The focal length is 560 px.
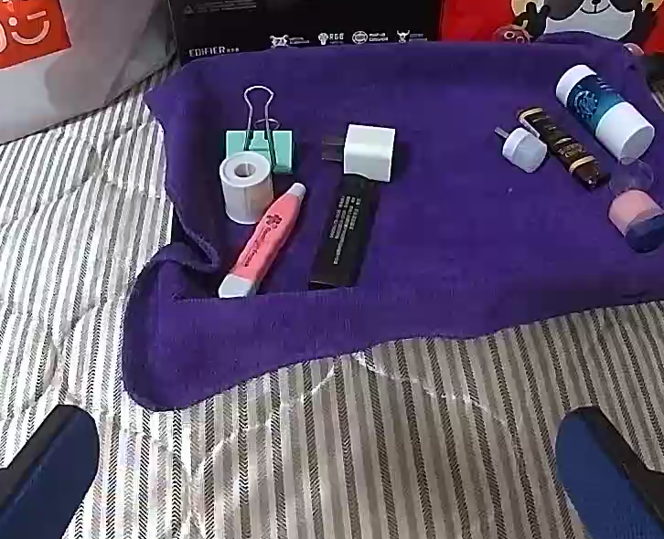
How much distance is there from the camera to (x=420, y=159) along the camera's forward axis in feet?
1.15

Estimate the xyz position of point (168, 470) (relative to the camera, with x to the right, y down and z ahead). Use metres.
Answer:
(-0.075, 0.093, 0.240)

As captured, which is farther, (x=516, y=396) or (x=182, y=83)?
(x=182, y=83)

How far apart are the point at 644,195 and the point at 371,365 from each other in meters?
0.20

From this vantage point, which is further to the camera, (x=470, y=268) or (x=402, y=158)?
(x=402, y=158)

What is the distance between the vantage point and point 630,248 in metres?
0.31

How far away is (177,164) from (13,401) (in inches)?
6.31

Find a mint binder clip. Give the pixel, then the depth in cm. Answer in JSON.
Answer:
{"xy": [260, 143], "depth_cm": 33.6}

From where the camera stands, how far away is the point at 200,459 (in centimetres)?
24.4

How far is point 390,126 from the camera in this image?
369 millimetres

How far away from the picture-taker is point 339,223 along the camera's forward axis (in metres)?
0.30

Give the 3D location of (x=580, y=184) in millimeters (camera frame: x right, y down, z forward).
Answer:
(162, -54, 339)

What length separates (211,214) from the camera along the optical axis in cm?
30.8

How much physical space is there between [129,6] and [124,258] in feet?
0.61

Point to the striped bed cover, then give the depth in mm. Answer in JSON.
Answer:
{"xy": [301, 532], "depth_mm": 225}

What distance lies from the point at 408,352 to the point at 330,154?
13.8cm

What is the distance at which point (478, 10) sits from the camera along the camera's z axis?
383 mm

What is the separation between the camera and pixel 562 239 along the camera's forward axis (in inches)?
12.28

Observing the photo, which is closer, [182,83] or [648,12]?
[182,83]
